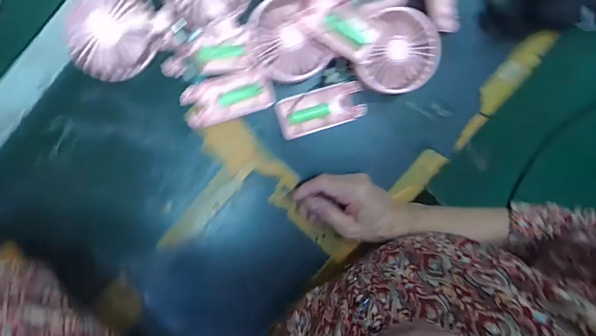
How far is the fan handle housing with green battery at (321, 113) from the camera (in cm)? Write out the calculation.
Endpoints: (276, 115), (362, 89)
Physical span ~ 10.1 cm
Apparent span = sqrt((362 - 276)**2 + (115 - 89)**2) = 90 px
Focal length ~ 370 px
Depth = focal length * physical span / apparent span = 370 * 10.1 / 90 = 41.5 cm
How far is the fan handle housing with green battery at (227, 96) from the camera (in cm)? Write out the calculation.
Endpoints: (186, 114), (273, 86)
Physical span ~ 10.3 cm
Apparent span = sqrt((273 - 186)**2 + (114 - 86)**2) = 91 px
Depth = focal length * physical span / apparent span = 370 * 10.3 / 91 = 41.9 cm
